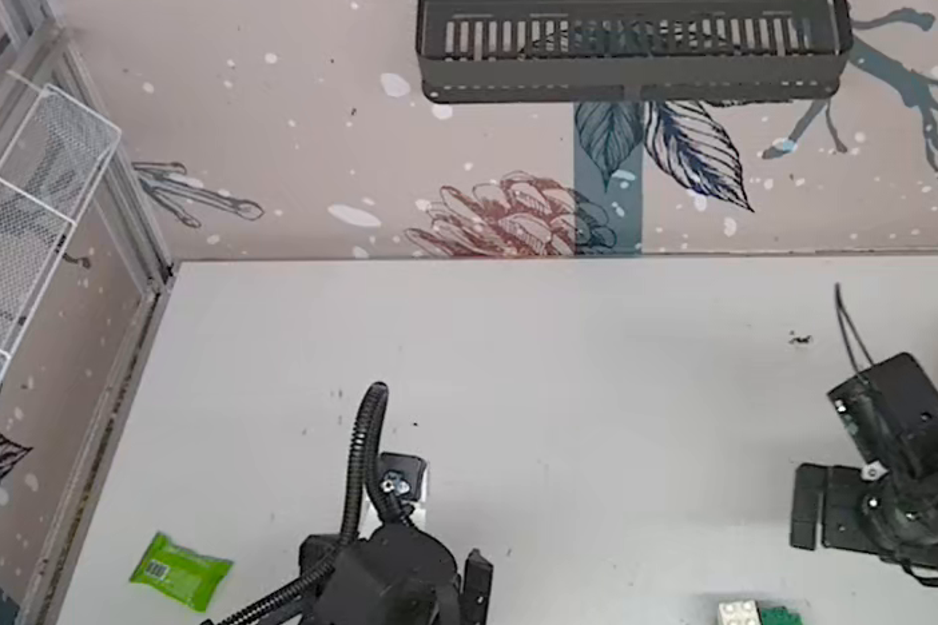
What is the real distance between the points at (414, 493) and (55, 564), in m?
0.582
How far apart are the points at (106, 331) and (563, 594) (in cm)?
67.0
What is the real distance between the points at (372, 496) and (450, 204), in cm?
63.6
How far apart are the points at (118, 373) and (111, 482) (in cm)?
20.0
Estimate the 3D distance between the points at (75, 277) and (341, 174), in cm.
32.5
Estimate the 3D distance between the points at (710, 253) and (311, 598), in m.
0.732
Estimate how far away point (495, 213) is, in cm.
122.6
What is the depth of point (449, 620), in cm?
58.2
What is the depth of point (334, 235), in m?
1.242
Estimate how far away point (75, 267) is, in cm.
111.7
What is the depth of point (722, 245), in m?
1.258
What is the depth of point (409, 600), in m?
0.567
